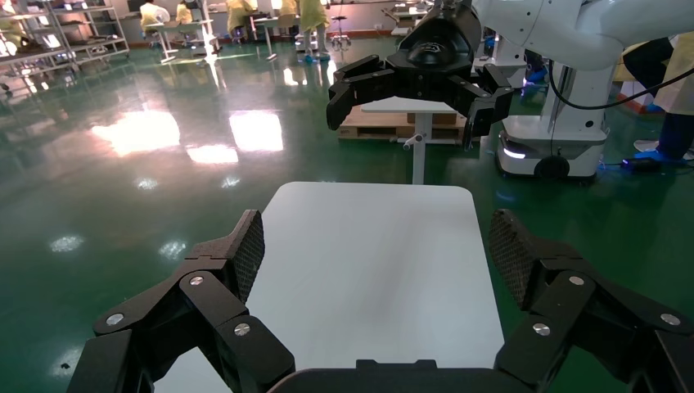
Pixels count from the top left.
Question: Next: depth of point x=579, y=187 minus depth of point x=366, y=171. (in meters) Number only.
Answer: -0.55

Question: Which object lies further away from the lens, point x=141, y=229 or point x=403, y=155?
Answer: point x=403, y=155

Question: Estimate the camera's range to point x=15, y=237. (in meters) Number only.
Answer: 2.27

